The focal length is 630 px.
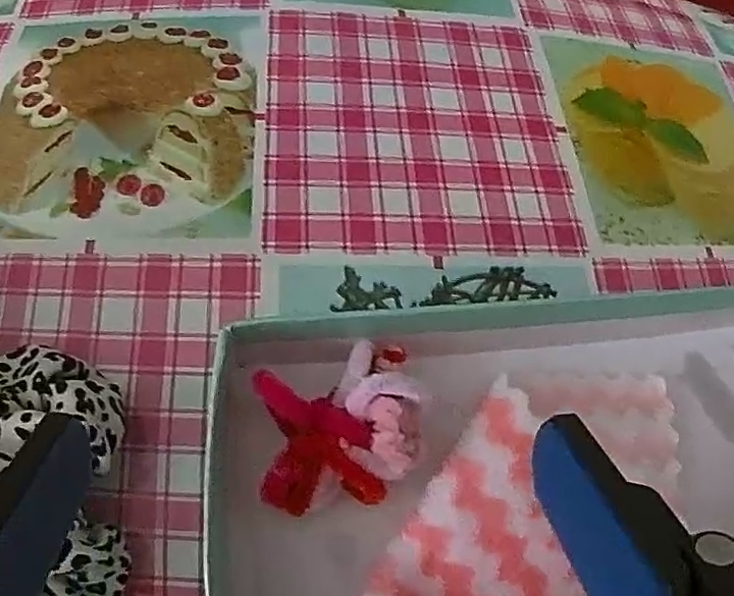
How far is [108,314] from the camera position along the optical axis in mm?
197

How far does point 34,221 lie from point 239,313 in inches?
3.39

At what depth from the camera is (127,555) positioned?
0.517 feet

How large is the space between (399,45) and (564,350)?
15.0 centimetres

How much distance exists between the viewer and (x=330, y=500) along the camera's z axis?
0.582 ft

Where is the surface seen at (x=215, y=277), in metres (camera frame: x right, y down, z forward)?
(-0.051, -0.007, 0.207)

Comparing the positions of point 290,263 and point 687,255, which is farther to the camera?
point 687,255

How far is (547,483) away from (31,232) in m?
0.191

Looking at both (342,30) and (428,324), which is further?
(342,30)

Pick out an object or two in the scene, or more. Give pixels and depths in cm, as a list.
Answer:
- bench [411, 124]: 24.5 cm
- leopard scrunchie [23, 398]: 15.7 cm

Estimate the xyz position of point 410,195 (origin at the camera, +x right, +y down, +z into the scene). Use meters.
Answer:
(0.016, -0.038, 0.230)

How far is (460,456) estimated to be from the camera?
17.4cm

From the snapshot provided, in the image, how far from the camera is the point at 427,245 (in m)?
0.222

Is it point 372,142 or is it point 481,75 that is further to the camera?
point 481,75

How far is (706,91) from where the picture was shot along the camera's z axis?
0.282 meters

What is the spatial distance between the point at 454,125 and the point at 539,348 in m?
0.099

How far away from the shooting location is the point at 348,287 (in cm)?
21.2

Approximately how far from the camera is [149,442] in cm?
18.1
